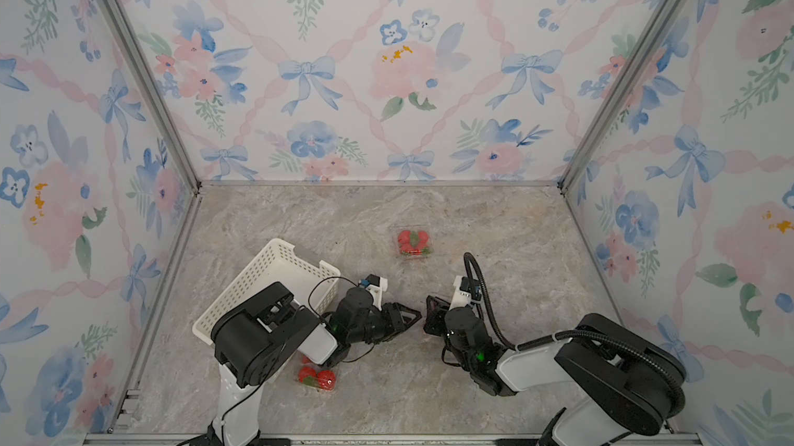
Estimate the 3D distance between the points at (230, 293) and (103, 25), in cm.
64.8
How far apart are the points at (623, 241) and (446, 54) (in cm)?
66.3
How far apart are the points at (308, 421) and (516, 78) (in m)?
0.955
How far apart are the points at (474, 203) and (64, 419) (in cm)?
110.2
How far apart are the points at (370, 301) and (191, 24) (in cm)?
74.3
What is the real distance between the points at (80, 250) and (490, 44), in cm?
99.5
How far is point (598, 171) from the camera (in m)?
1.122
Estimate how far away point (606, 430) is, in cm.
54.1
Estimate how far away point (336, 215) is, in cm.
115.9
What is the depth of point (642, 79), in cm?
95.0
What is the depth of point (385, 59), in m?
0.964
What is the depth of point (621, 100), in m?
1.002
